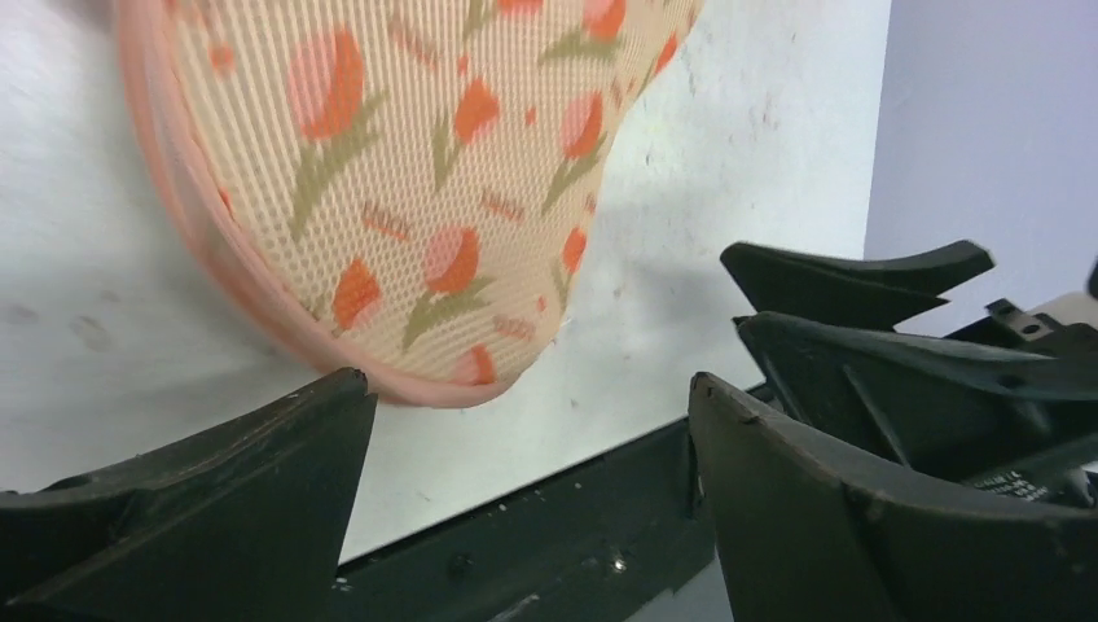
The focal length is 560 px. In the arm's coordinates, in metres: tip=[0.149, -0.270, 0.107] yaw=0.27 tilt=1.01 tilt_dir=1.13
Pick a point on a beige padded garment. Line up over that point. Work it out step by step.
Beige padded garment: at (376, 135)
Spot straight below the gripper: (425, 350)
Offset right in the picture ≈ -0.015 m
Offset up in the picture ≈ 0.065 m
Picture right, in the arm's axes = (cos(yaw), sin(yaw)) = (cos(0.27), sin(0.27)) = (0.964, 0.267)
Picture up, in the arm's axes = (-sin(yaw), cos(yaw)) = (-0.267, 0.964)
Move = offset right · picture right + offset up · picture up = -0.015 · (0.964, 0.267) + 0.065 · (-0.267, 0.964) = (-0.032, 0.059) m
New position = tip + move = (0.149, -0.270) + (-0.032, 0.059) = (0.117, -0.211) m
Distance to move = √((-0.032)² + 0.059²) = 0.067 m
Lined up before the move (within 0.02 m)? 0.067 ≥ 0.02, so no
